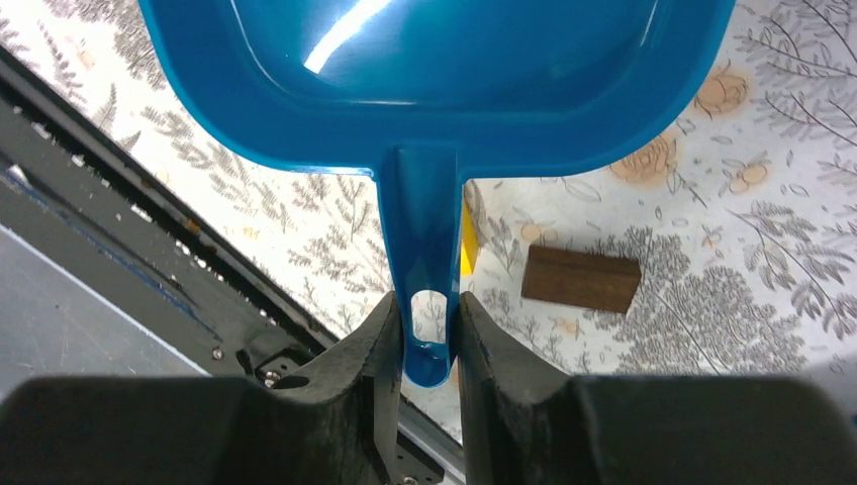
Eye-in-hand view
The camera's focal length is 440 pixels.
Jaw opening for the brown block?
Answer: about 30 mm
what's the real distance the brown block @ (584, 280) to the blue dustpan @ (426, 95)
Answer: about 161 mm
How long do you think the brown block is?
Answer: about 59 mm
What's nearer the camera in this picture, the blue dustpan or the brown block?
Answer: the blue dustpan
